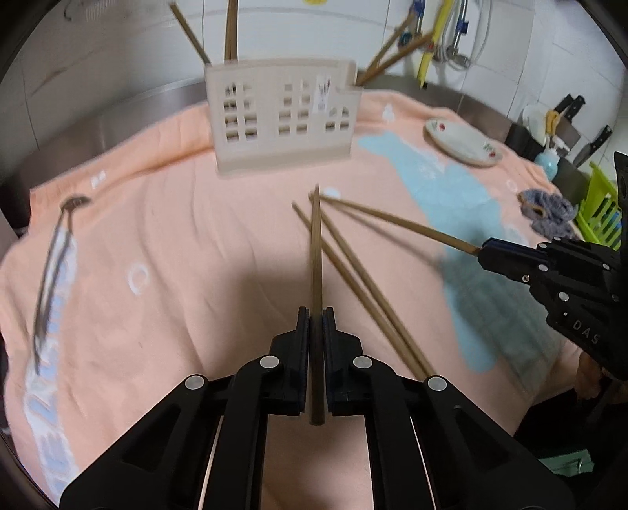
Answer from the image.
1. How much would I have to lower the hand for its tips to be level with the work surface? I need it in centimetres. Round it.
4 centimetres
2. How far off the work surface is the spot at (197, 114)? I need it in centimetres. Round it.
6 centimetres
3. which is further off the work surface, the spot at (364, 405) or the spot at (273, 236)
the spot at (364, 405)
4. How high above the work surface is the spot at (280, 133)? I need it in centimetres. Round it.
5 centimetres
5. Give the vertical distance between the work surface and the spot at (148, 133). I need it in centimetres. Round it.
5 centimetres
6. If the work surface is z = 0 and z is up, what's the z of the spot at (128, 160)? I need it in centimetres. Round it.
3 centimetres
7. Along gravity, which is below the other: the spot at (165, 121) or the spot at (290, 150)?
the spot at (290, 150)
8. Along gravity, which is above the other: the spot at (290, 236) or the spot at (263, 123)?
the spot at (263, 123)
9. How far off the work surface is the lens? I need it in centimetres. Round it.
16 centimetres
